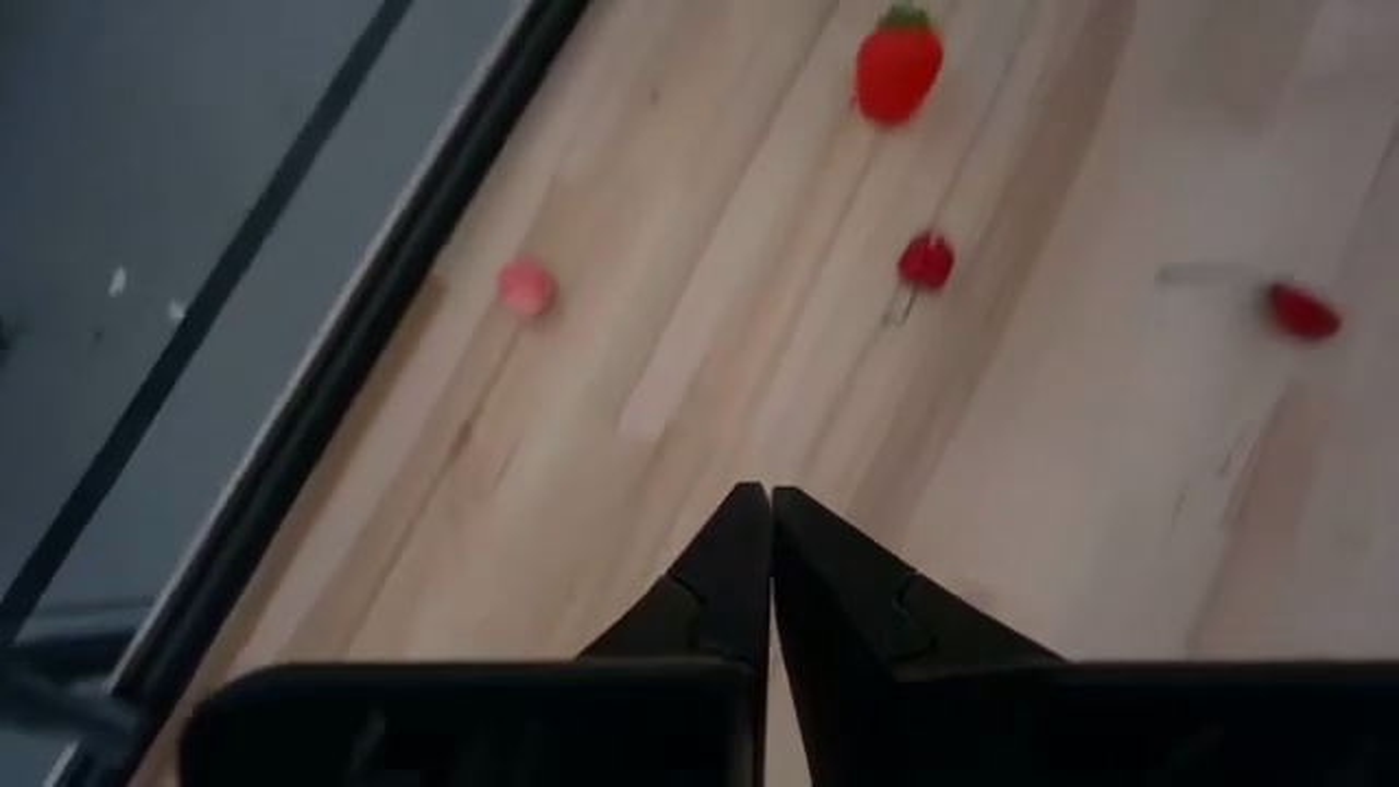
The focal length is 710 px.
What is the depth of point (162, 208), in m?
1.529
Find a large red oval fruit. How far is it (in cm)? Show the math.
Location: (901, 51)
Edge pixels: (862, 48), (933, 83)
Apparent size = √((933 - 862)² + (83 - 48)²) = 79 px
Real size ≈ 3.8 cm
Depth = focal length × real size / apparent size = 710 × 3.8 / 79 = 34.2 cm
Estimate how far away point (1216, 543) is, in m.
0.286
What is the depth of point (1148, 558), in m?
0.289
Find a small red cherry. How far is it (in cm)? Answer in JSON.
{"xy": [1303, 315], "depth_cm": 29.1}
